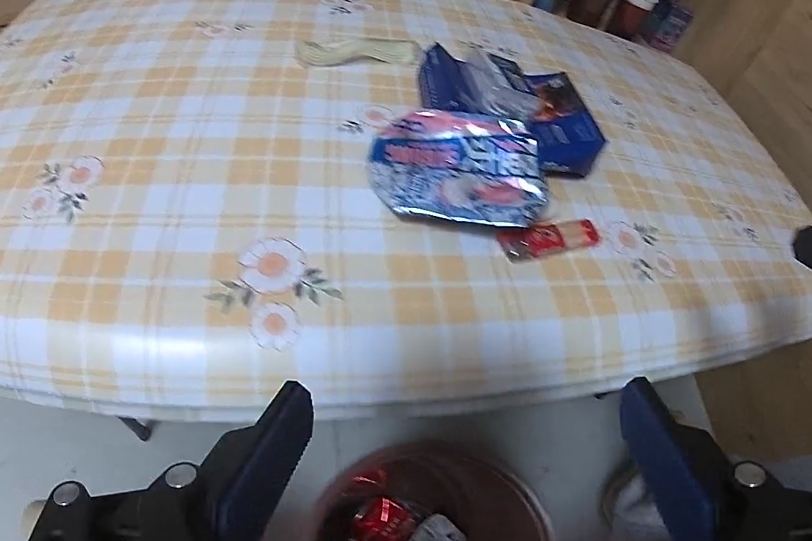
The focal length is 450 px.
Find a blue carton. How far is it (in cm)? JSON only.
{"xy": [561, 123], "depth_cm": 38.2}
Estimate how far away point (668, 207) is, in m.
0.408
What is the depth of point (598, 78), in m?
0.546
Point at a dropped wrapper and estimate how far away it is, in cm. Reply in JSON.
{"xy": [447, 165], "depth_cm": 29.6}
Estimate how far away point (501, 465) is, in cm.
43.9
